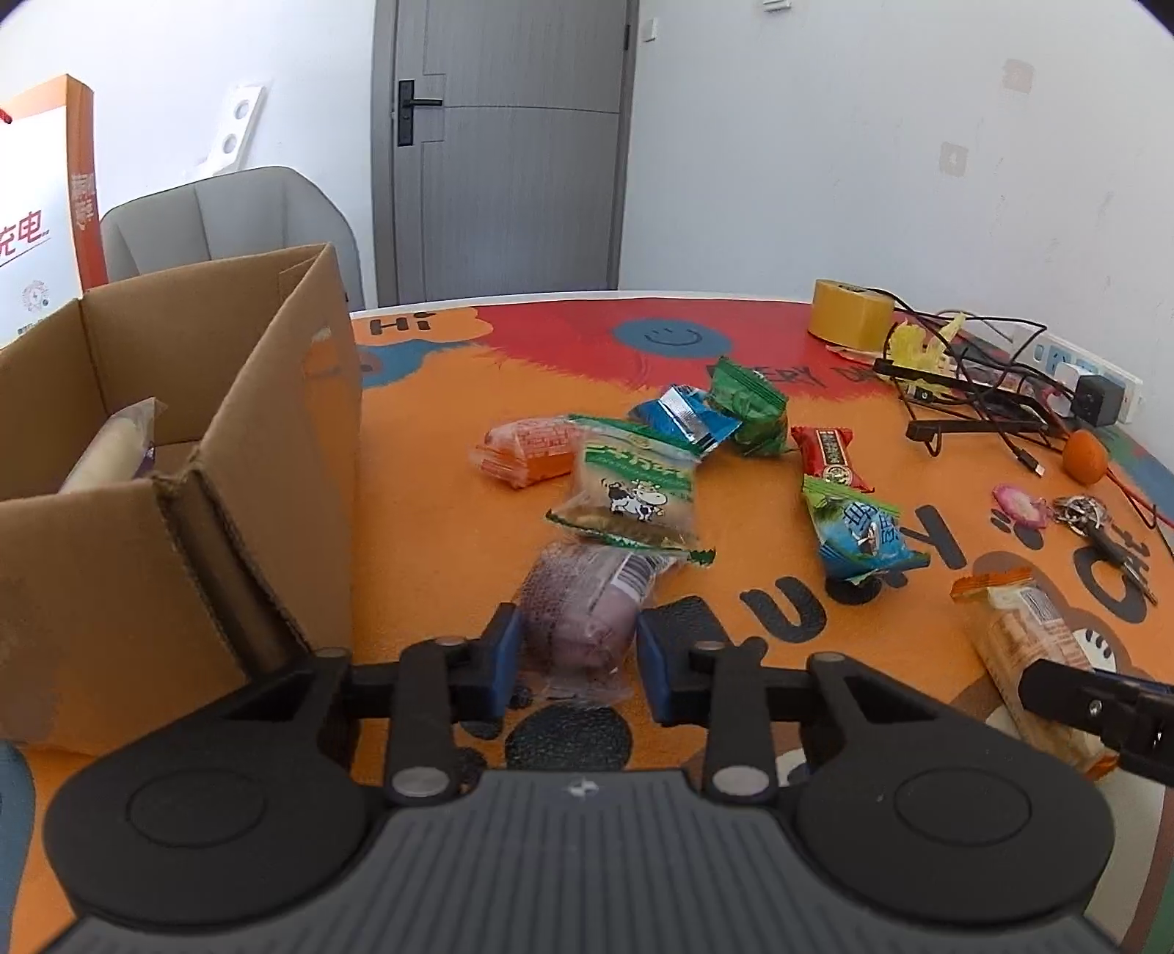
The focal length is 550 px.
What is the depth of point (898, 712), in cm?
7.5
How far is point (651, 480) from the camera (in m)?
0.207
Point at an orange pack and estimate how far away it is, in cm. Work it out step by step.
Location: (525, 458)
Edge pixels: (520, 420), (537, 483)
Span in the image = √((537 - 520)² + (483 - 420)²) = 65 px
Physical span ≈ 2.9 cm
Depth = focal length × physical span / span in the image = 550 × 2.9 / 65 = 24.5 cm
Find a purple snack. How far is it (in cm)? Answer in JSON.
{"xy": [587, 613], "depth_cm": 14.1}
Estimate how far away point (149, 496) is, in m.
0.063
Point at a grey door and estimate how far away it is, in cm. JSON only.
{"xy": [507, 147], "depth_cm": 153.7}
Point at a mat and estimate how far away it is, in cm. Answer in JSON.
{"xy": [439, 529], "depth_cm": 21.4}
